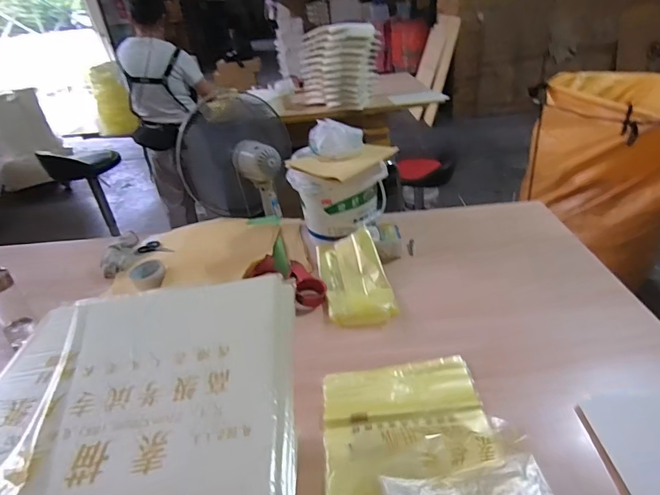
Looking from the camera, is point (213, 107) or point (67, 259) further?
point (213, 107)

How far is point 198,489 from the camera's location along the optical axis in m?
0.31

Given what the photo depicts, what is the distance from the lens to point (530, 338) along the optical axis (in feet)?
3.29

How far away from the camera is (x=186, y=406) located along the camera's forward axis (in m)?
0.38

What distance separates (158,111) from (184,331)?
7.003 ft

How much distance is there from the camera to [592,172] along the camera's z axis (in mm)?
1653

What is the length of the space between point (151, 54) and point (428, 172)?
149.6cm

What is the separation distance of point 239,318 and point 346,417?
38.4 cm

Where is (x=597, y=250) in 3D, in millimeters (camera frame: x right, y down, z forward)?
(1191, 13, 1777)

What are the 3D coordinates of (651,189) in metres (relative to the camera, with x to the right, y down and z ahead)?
(1.221, -0.221, 1.502)

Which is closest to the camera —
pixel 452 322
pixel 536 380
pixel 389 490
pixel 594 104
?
pixel 389 490

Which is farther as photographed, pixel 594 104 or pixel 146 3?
pixel 146 3

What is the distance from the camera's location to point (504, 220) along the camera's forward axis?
1279mm

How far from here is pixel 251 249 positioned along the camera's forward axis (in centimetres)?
130.5

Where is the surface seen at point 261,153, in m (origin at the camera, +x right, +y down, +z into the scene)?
(-0.217, -0.305, 1.386)

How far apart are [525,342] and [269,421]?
84.8 cm

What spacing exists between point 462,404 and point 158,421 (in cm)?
55.7

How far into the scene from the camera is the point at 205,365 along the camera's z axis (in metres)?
0.41

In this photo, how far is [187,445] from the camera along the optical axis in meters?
0.34

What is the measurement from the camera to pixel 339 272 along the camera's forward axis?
1126 millimetres

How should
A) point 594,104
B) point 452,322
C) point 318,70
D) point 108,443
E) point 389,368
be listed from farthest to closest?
point 318,70, point 594,104, point 452,322, point 389,368, point 108,443

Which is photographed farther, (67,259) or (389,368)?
(67,259)

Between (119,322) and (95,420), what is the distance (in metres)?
0.13
